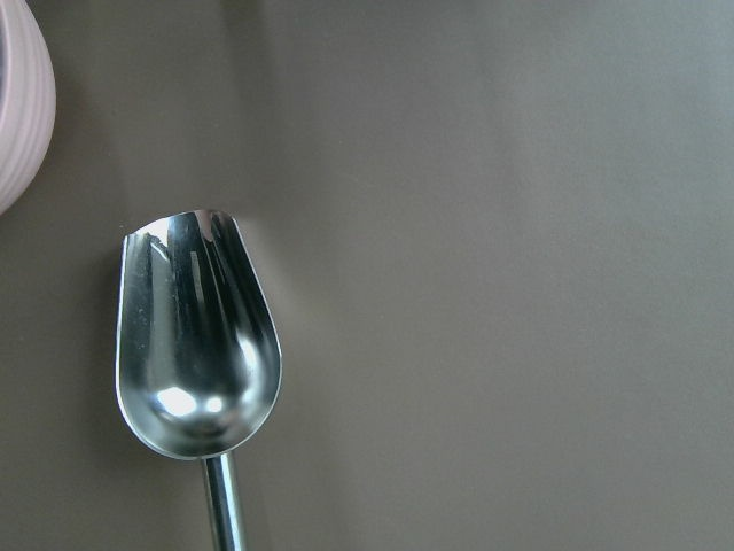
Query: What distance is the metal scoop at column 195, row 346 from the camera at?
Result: Approx. 0.317 m.
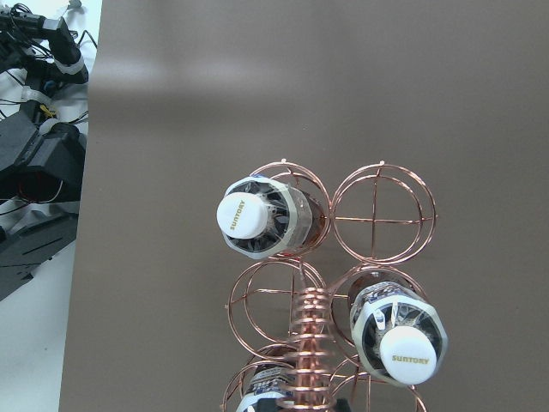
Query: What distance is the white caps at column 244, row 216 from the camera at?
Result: Approx. 0.274 m.
